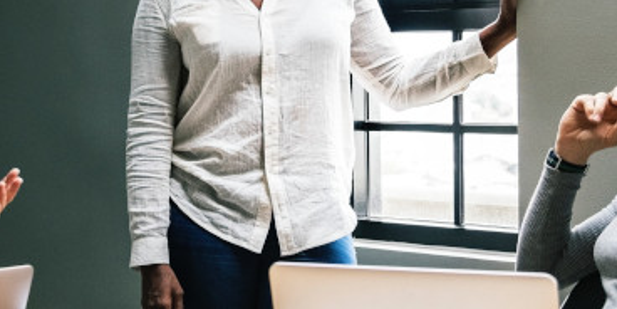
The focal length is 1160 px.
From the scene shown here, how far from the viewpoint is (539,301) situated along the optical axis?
1.22 m

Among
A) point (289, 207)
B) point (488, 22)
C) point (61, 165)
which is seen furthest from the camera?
point (61, 165)

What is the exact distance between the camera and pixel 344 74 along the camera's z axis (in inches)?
101

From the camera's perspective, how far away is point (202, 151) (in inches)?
98.6

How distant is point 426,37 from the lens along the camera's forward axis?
3.23 meters

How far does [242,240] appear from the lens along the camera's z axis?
2424mm

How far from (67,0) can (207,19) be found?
1584mm

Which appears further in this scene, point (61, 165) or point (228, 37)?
point (61, 165)

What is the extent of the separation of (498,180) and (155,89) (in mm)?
1077

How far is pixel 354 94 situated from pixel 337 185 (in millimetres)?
884

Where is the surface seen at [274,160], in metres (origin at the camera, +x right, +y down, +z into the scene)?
(-0.07, 0.01, 2.46)

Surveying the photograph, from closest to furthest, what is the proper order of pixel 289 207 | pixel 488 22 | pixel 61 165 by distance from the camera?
pixel 289 207
pixel 488 22
pixel 61 165

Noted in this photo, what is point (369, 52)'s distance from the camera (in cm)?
271

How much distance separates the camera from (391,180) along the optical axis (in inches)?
133

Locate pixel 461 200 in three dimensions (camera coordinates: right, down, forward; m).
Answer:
(0.41, 0.13, 3.22)

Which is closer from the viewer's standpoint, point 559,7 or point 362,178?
point 559,7

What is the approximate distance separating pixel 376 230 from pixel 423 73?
0.81m

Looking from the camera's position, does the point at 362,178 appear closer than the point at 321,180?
No

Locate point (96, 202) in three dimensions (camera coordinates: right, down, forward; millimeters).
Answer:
(-708, 160, 3853)

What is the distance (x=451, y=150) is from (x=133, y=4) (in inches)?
45.6

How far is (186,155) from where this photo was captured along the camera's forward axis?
8.33ft

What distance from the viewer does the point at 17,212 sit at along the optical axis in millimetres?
4149

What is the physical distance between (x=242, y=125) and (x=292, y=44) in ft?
0.66
